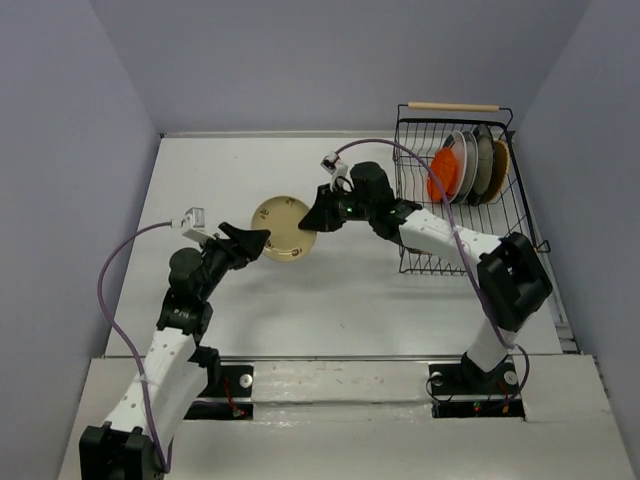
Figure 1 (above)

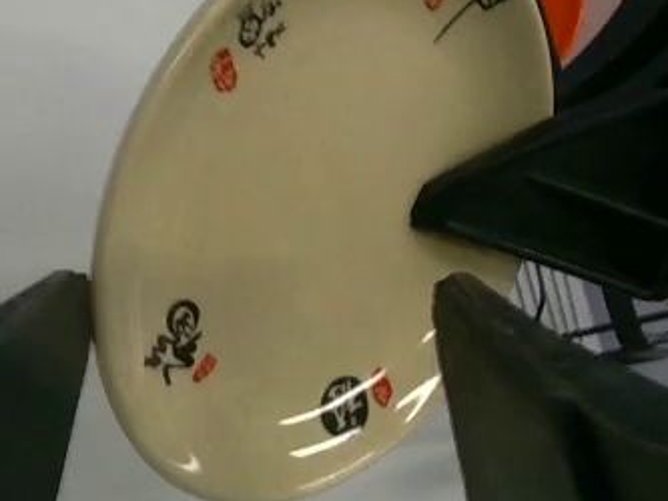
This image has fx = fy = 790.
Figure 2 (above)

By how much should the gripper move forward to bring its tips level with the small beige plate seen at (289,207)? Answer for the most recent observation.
It's 3.7 cm.
